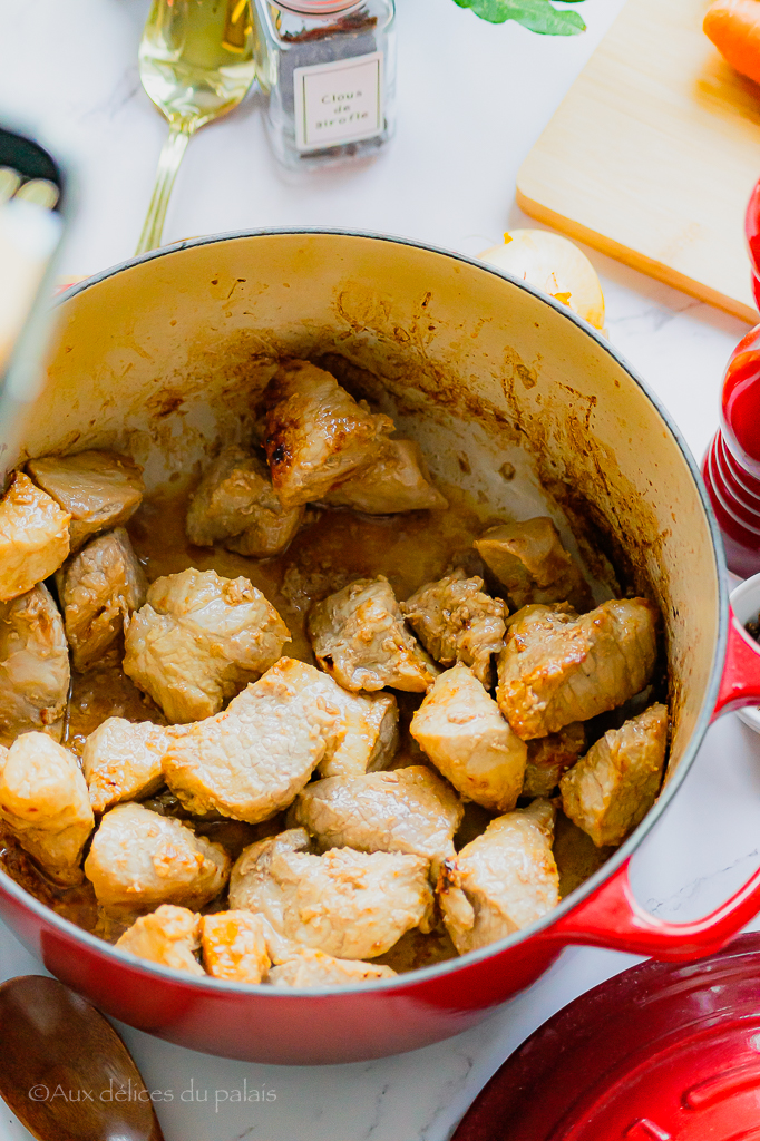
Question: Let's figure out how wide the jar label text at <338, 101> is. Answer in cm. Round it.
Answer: About 4 cm, judging by the image.

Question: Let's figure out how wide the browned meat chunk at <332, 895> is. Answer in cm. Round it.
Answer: About 4 cm, judging by the image.

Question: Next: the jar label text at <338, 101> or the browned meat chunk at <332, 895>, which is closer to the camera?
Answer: I'd say the browned meat chunk.

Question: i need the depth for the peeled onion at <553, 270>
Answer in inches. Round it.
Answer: Roughly 27 in.

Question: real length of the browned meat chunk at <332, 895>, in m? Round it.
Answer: About 0.07 m, I think.

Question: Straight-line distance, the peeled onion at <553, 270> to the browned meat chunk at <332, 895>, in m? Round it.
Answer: Around 0.27 m, point to point.

